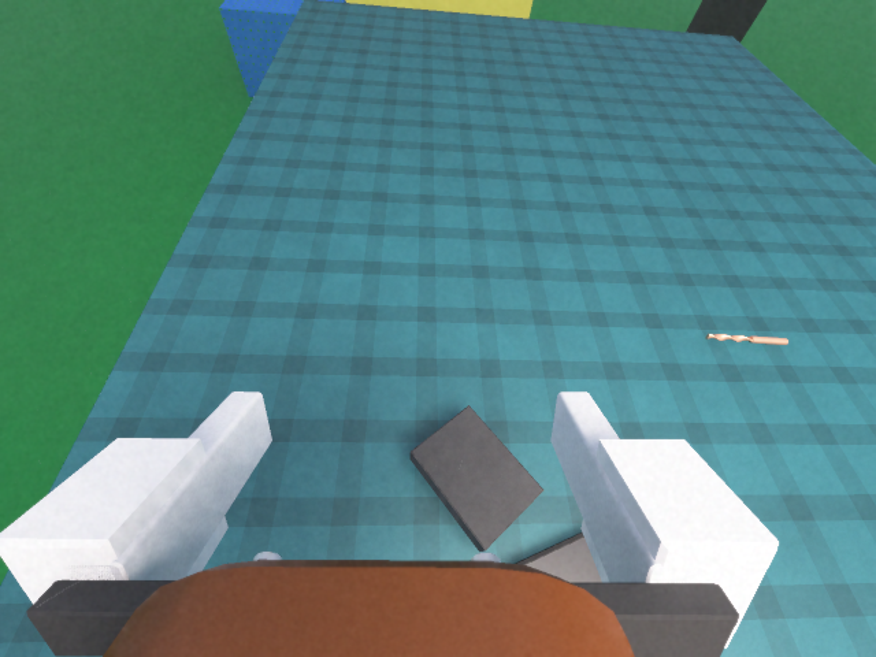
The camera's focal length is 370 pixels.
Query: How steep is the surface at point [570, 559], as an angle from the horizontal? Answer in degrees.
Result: about 0°
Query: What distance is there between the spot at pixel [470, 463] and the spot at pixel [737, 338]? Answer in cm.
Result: about 23.5 cm
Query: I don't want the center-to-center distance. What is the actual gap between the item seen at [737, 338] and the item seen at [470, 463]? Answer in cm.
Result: about 18.8 cm
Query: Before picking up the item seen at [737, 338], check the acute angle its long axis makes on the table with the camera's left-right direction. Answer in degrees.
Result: about 2°
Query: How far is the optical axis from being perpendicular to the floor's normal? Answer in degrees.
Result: about 57°
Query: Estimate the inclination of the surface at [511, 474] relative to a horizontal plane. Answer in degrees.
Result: about 0°
